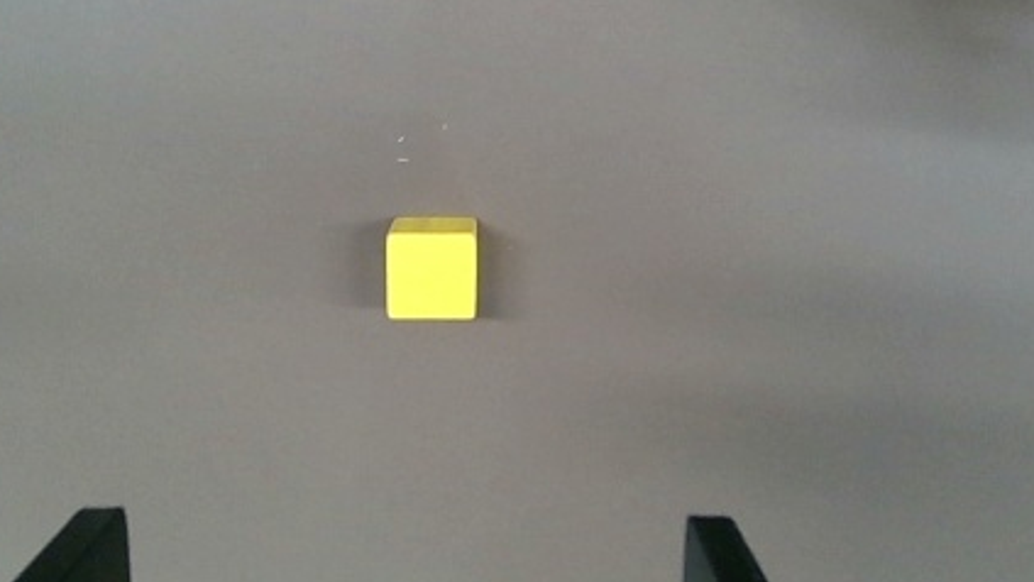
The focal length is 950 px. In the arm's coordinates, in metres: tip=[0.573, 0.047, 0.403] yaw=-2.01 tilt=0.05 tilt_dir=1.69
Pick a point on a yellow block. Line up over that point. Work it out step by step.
Yellow block: at (431, 250)
Spot straight below the gripper: (479, 199)
Gap right in the image ≈ -0.024 m
Gap up in the image ≈ -0.019 m
Image right, in the arm's axes = (cos(yaw), sin(yaw)) = (cos(-2.01), sin(-2.01)) = (-0.425, -0.905)
Image up, in the arm's axes = (-sin(yaw), cos(yaw)) = (0.905, -0.425)
Move = gap right × image right + gap up × image up = -0.024 × (-0.425, -0.905) + (-0.019) × (0.905, -0.425) = (-0.007, 0.030) m
New position = tip + move = (0.573, 0.047) + (-0.007, 0.030) = (0.566, 0.077) m
Distance to move = √((-0.007)² + 0.030²) = 0.031 m
Already lined up (within 0.02 m)? 0.031 ≥ 0.02, so no
